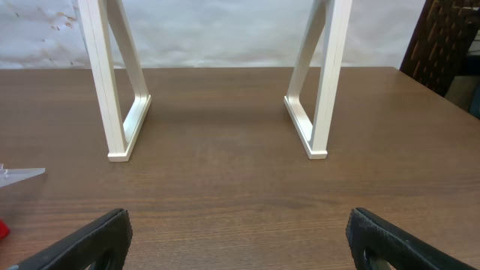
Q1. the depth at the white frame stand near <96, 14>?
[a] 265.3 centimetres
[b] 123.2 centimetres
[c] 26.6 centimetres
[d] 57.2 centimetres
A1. [c] 26.6 centimetres

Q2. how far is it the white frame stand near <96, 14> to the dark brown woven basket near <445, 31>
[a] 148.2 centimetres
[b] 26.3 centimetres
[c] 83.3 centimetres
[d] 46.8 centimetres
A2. [c] 83.3 centimetres

